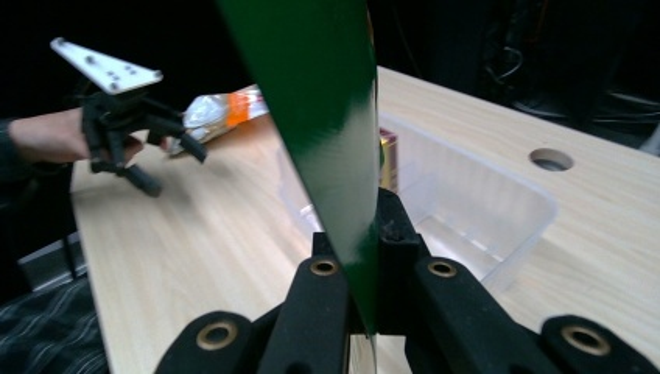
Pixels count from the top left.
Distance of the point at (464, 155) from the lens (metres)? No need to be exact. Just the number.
0.31
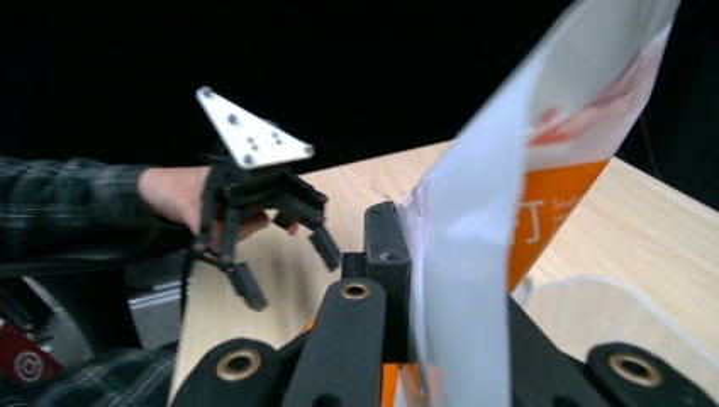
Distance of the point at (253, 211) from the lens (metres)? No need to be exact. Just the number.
0.33
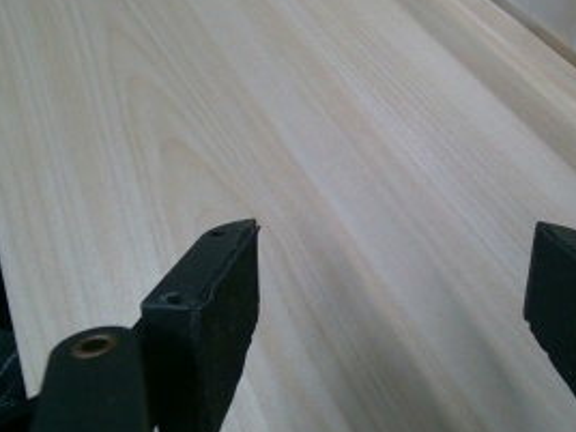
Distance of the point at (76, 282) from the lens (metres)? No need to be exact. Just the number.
0.17
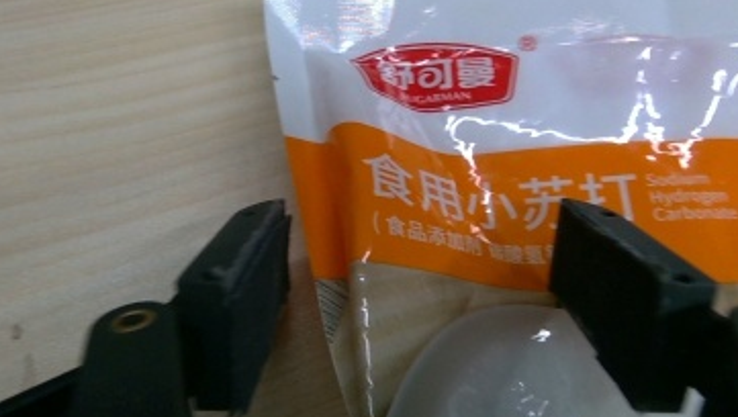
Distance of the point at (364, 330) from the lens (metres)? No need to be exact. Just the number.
0.09
